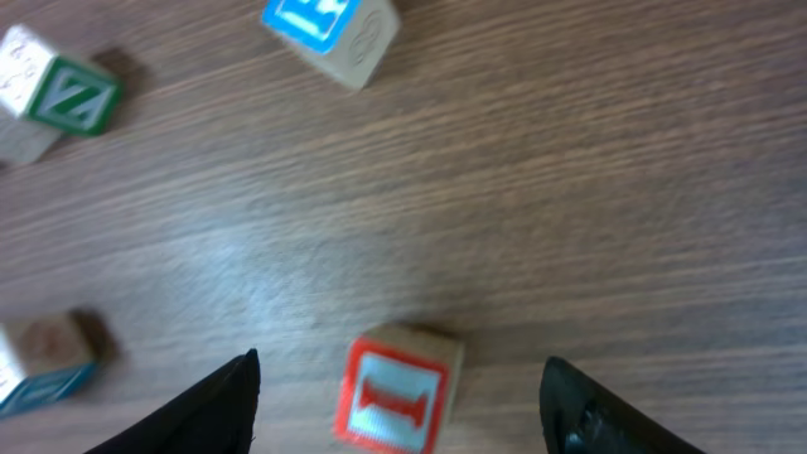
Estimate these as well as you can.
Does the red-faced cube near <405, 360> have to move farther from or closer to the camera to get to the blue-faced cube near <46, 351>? Farther.
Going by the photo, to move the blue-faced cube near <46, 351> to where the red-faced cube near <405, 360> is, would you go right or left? Right.
